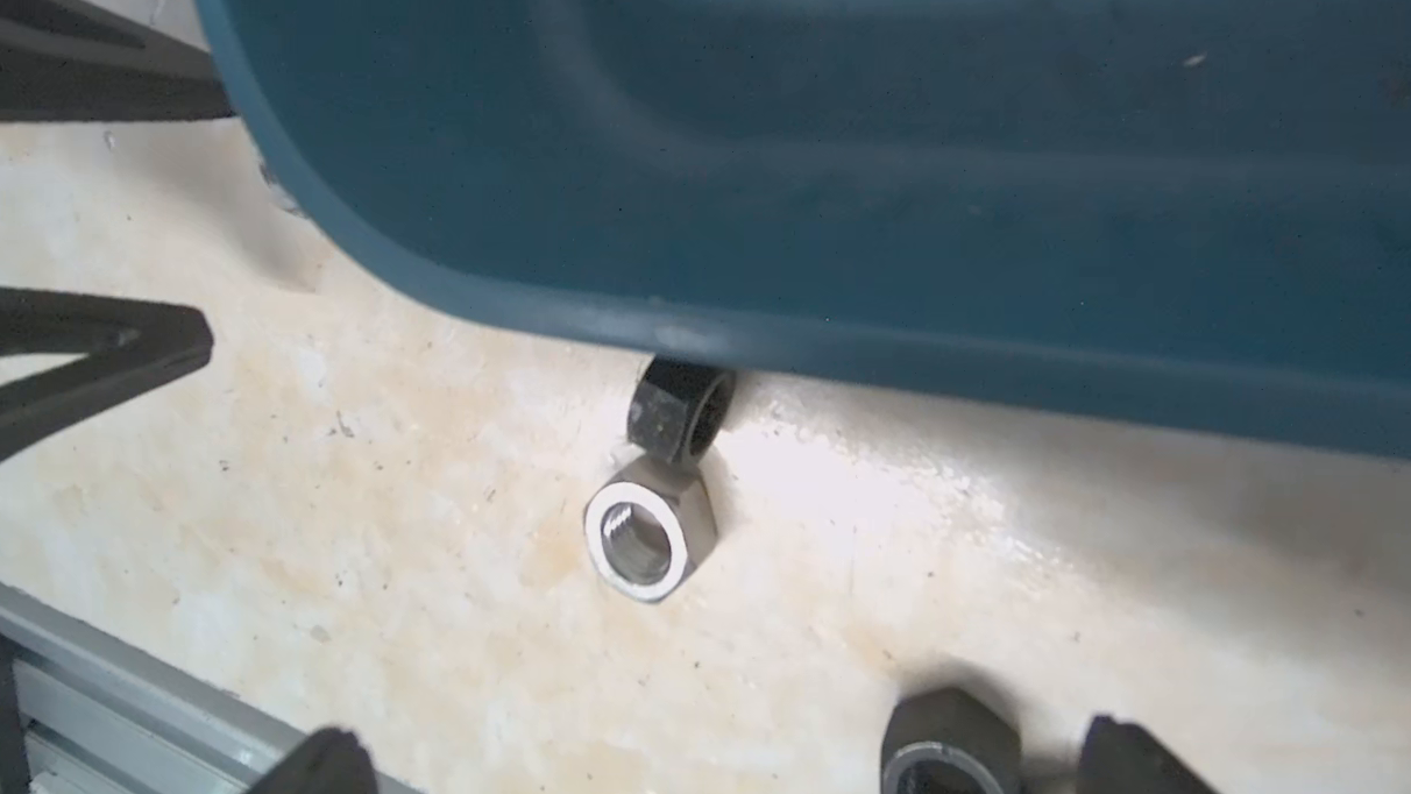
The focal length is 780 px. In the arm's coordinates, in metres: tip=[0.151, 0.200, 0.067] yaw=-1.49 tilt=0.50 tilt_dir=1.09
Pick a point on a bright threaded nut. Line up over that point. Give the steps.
Bright threaded nut: pixel (653, 540)
Spot straight below the gripper: (867, 519)
Error right in the picture ≈ -0.044 m
Error up in the picture ≈ -0.012 m
Picture right, in the arm's axes = (cos(yaw), sin(yaw)) = (cos(-1.49), sin(-1.49)) = (0.081, -0.997)
Picture up, in the arm's axes = (-sin(yaw), cos(yaw)) = (0.997, 0.081)
Move = error right · picture right + error up · picture up = -0.044 · (0.081, -0.997) + (-0.012) · (0.997, 0.081) = (-0.016, 0.043) m
New position = tip + move = (0.151, 0.200) + (-0.016, 0.043) = (0.135, 0.243) m
Length of the move = √((-0.016)² + 0.043²) = 0.046 m
Already lined up (within 0.02 m)? 0.046 ≥ 0.02, so no
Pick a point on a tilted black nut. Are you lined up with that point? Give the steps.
Tilted black nut: pixel (680, 413)
Spot straight below the gripper: (867, 519)
Error right in the picture ≈ -0.029 m
Error up in the picture ≈ 0.021 m
Picture right, in the arm's axes = (cos(yaw), sin(yaw)) = (cos(-1.49), sin(-1.49)) = (0.081, -0.997)
Picture up, in the arm's axes = (-sin(yaw), cos(yaw)) = (0.997, 0.081)
Move = error right · picture right + error up · picture up = -0.029 · (0.081, -0.997) + 0.021 · (0.997, 0.081) = (0.019, 0.031) m
New position = tip + move = (0.151, 0.200) + (0.019, 0.031) = (0.170, 0.231) m
Length of the move = √(0.019² + 0.031²) = 0.036 m
Lined up (within 0.02 m)? 0.036 ≥ 0.02, so no
